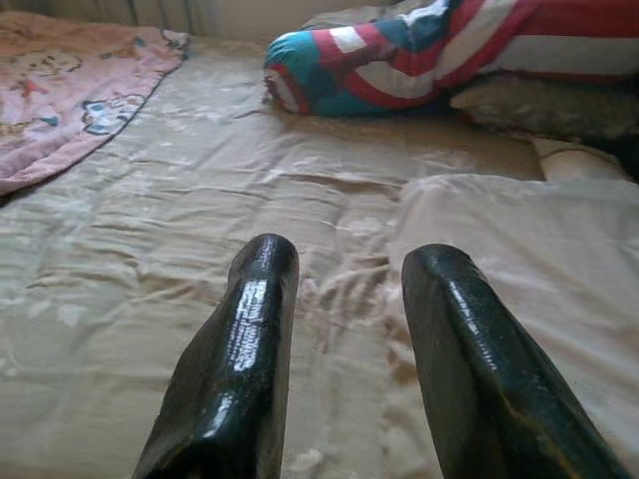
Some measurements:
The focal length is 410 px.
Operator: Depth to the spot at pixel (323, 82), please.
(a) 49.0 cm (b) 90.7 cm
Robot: b
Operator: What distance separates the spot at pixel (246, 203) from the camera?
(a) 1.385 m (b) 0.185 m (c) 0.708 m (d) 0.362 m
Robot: c
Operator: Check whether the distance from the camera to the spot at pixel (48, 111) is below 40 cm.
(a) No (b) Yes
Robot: a
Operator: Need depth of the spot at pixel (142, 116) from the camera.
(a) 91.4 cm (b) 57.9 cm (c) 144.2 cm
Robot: a
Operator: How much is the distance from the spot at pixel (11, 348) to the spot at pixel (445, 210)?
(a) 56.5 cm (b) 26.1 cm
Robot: a
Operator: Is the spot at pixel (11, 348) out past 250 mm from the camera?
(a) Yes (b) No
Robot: a
